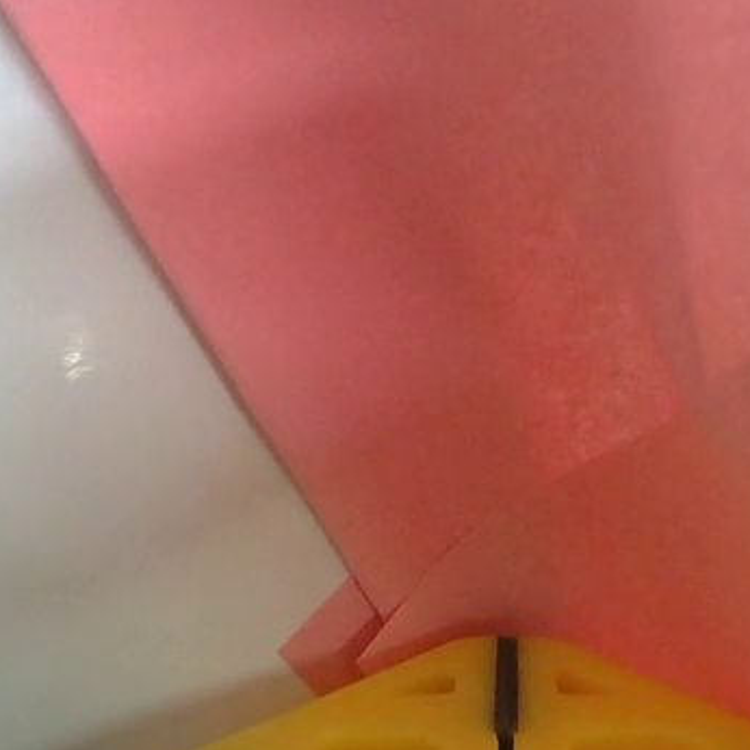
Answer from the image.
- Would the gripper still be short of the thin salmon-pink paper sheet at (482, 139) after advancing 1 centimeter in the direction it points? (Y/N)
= Y
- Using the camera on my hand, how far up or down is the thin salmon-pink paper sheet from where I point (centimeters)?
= 5.2 up
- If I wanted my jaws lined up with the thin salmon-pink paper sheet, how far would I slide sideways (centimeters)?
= 0.3 left
